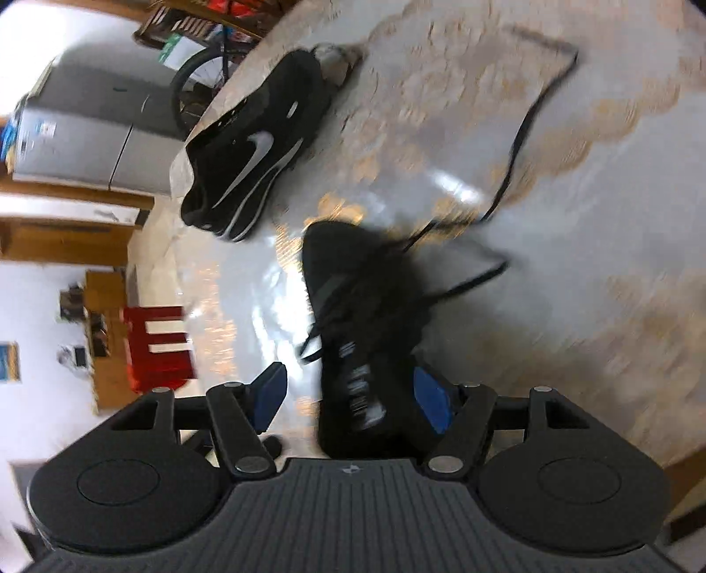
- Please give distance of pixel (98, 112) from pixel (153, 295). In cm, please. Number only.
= 187.5
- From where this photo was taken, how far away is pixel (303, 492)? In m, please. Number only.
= 0.047
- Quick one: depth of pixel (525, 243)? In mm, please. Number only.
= 236
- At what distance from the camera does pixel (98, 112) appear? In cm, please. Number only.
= 125.8
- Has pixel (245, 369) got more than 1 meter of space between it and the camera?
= No
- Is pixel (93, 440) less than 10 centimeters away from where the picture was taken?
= Yes
